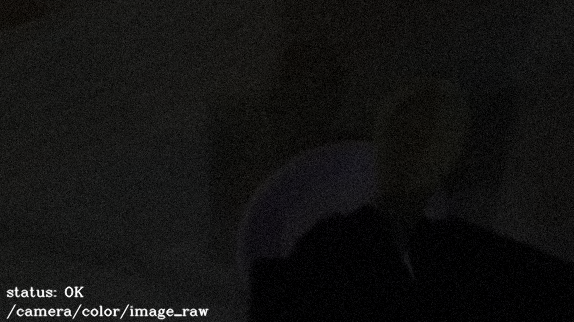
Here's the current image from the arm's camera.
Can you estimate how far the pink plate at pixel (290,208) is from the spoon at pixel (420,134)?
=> 2.6 inches
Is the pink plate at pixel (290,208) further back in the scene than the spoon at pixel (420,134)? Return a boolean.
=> true
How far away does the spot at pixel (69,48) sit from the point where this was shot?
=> 8.6 inches
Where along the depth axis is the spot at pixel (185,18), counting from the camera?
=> 8.7 inches
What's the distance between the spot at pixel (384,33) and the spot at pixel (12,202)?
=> 5.5 inches
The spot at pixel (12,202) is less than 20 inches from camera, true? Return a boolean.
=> true
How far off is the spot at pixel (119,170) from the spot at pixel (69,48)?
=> 1.8 inches
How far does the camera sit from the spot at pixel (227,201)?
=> 9.8 inches
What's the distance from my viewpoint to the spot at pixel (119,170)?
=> 9.4 inches
